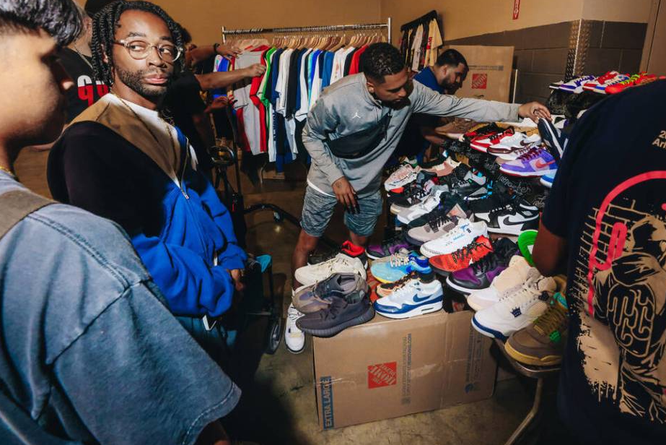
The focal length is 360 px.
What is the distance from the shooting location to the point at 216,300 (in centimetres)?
148

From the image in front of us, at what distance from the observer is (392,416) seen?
207cm

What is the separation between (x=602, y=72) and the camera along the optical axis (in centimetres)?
288

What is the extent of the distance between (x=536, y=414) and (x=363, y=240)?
6.14 ft

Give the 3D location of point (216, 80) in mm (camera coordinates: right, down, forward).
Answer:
(-1285, -1567, 4005)

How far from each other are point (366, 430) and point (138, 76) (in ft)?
6.96

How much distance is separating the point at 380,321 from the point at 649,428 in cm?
120

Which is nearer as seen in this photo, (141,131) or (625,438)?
(625,438)

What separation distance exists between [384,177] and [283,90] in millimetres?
2018

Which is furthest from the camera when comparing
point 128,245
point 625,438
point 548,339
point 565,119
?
point 565,119

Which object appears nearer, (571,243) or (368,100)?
(571,243)

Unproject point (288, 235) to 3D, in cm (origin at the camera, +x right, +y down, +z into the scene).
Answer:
(-56, 17, 447)

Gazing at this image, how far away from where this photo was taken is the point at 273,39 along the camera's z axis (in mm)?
7616

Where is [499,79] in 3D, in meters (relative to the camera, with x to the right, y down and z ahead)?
(1.49, -1.27, 3.20)

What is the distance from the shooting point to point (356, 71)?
434 centimetres

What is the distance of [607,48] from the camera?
2.80 metres

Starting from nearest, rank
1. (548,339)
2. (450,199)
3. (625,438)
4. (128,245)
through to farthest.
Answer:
1. (128,245)
2. (625,438)
3. (548,339)
4. (450,199)

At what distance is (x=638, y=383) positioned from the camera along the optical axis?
2.57 ft

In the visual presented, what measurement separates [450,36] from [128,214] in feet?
17.2

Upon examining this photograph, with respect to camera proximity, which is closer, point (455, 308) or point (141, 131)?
point (141, 131)

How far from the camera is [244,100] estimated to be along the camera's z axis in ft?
15.7

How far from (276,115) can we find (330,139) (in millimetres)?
2224

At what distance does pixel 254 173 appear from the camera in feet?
19.6
